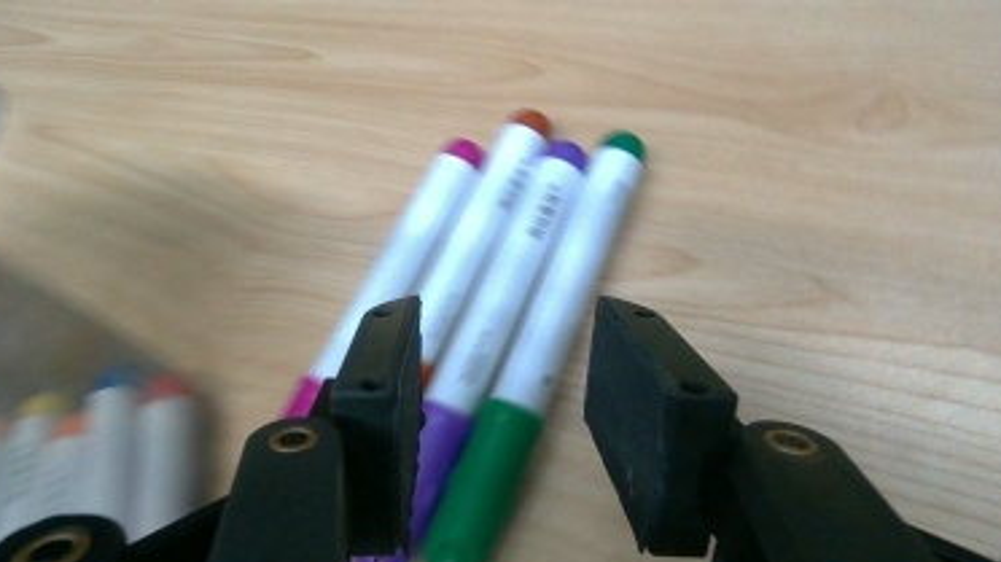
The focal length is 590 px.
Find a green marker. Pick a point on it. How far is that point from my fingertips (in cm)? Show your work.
Where the fingertips would meet: at (494, 356), depth ≈ 11.2 cm
Green marker: at (483, 490), depth ≈ 14.2 cm
Ahead = object depth - fingertip depth = 14.2 - 11.2 = 3.0 cm
Right of the fingertips ≈ 0.0 cm
Down from the fingertips ≈ 3.5 cm
Distance = √(ahead² + right² + down²) = √(3.0² + 0.0² + 3.5²) = 4.6 cm
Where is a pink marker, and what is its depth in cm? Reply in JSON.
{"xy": [442, 192], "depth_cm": 18.0}
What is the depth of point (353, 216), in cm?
20.5
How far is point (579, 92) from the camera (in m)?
0.197
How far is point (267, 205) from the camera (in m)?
0.218
